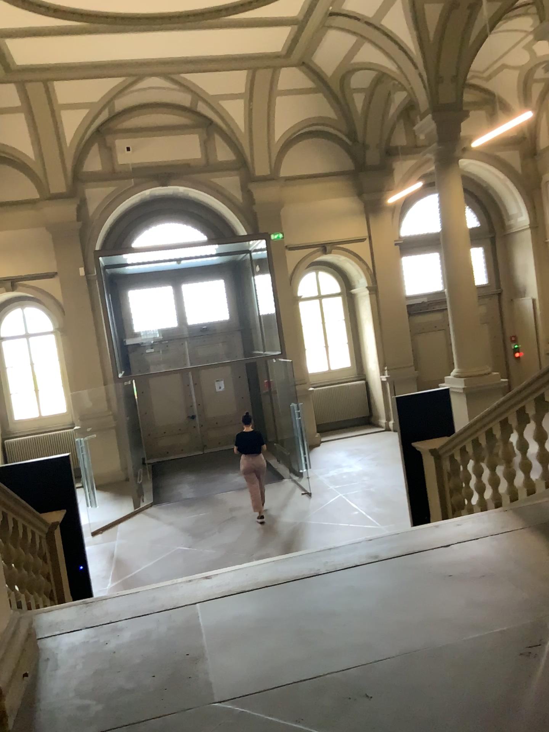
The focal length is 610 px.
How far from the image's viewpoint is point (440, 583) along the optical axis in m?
3.33

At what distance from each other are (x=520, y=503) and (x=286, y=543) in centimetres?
175

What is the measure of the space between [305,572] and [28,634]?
1573 mm

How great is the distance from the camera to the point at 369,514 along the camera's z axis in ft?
16.3

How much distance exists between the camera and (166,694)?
266 centimetres

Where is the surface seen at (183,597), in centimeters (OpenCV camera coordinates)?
(-55, 138, 359)

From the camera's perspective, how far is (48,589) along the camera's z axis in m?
4.27

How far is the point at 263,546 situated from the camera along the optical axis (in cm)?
478

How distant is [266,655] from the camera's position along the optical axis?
2.84 m

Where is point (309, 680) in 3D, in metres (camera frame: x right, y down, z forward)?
(0.14, 1.35, 2.60)

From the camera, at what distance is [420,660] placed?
2.63m

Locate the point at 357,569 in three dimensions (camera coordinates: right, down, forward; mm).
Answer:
(495, 1240, 3686)

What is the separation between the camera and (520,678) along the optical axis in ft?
7.96

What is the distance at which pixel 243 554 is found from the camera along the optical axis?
473 cm
